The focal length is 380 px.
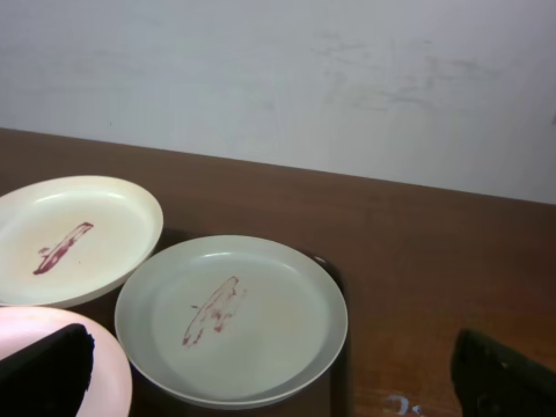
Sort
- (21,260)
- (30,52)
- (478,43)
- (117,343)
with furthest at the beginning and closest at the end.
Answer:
1. (30,52)
2. (478,43)
3. (21,260)
4. (117,343)

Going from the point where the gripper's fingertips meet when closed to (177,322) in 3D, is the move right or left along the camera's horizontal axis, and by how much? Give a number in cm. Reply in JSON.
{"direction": "left", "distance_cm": 8.1}

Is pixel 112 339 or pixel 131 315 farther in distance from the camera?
pixel 131 315

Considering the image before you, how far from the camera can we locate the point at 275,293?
354 mm

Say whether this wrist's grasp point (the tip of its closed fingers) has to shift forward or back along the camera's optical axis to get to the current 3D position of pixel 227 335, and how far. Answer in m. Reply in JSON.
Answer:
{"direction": "forward", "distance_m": 0.211}

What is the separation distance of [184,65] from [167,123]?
0.100 metres

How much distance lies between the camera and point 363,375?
0.292 metres

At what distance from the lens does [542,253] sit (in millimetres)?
483

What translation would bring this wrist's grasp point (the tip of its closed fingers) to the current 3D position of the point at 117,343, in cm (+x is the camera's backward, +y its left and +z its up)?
(-16.4, 10.9, -6.0)

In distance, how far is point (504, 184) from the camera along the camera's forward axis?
0.614 m

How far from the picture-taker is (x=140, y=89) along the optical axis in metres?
0.597

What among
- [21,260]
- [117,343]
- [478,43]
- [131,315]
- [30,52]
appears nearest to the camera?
[117,343]

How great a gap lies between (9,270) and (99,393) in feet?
0.565

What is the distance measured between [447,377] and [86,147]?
0.598m

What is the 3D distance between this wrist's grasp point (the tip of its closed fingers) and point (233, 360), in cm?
21.1

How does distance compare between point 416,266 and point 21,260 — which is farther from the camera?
point 416,266

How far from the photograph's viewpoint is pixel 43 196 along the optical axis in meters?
0.405

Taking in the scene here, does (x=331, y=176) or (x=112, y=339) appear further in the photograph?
(x=331, y=176)

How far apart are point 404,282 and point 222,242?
196mm

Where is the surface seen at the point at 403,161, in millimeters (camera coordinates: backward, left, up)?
(-613, -204, 76)

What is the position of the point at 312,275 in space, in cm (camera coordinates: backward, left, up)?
(-36.9, -3.3, -6.5)

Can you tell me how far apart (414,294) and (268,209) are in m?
0.211

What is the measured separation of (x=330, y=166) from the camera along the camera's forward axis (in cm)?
62.8

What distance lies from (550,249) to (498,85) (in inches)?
9.42

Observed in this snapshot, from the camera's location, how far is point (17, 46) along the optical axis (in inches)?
22.94

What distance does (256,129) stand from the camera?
611 millimetres

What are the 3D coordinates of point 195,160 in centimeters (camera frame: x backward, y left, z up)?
(-61.4, 13.6, 7.9)
